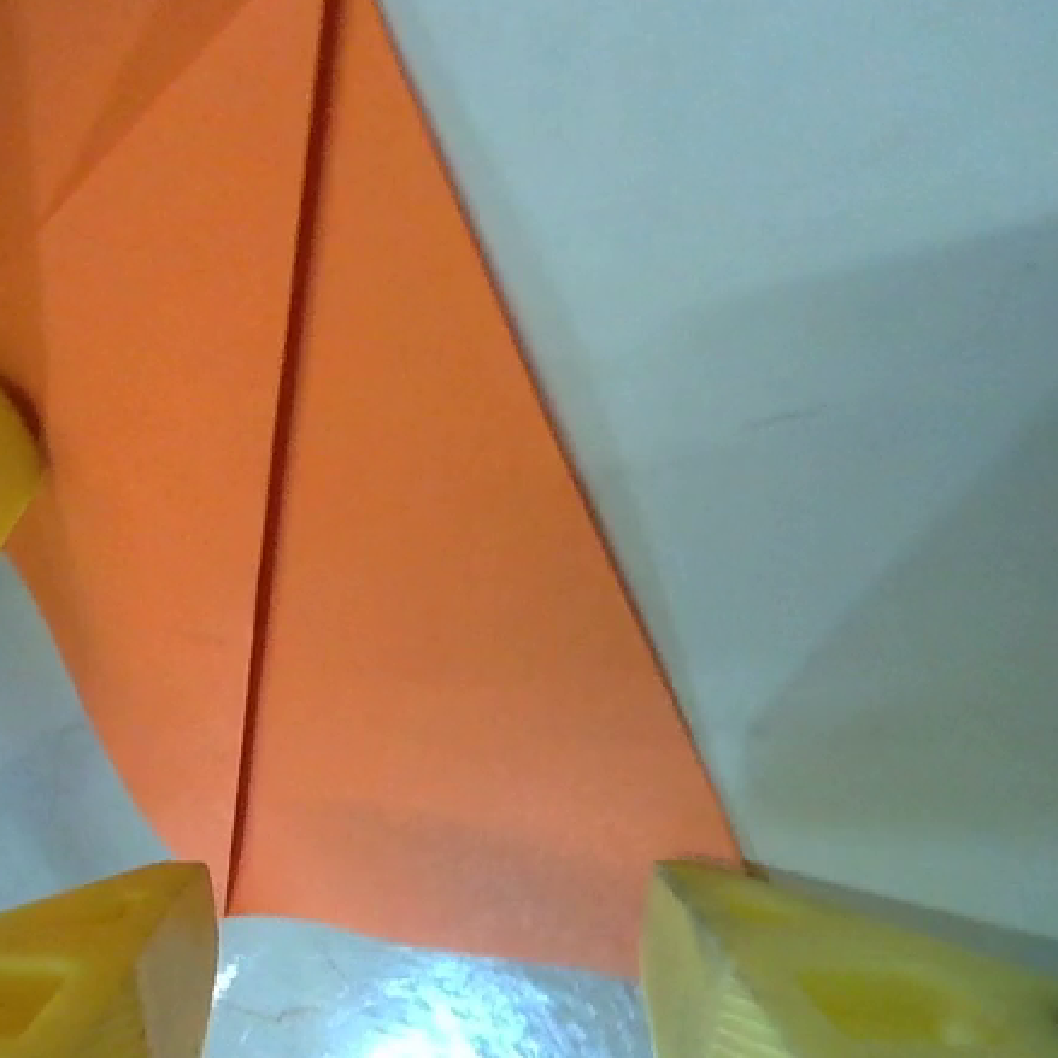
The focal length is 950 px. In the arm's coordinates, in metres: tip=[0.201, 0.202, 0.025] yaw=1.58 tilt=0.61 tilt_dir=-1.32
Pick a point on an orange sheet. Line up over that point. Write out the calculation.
Orange sheet: at (316, 569)
Going straight down, the gripper lands at: (509, 810)
Gap right in the image ≈ -0.026 m
Gap up in the image ≈ 0.022 m
Image right, in the arm's axes = (cos(yaw), sin(yaw)) = (cos(1.58), sin(1.58)) = (-0.009, 1.000)
Image up, in the arm's axes = (-sin(yaw), cos(yaw)) = (-1.000, -0.009)
Move = gap right · image right + gap up · image up = -0.026 · (-0.009, 1.000) + 0.022 · (-1.000, -0.009) = (-0.022, -0.026) m
New position = tip + move = (0.201, 0.202) + (-0.022, -0.026) = (0.179, 0.176) m
Length of the move = √((-0.022)² + (-0.026)²) = 0.034 m
Lined up already (within 0.02 m)? 0.034 ≥ 0.02, so no
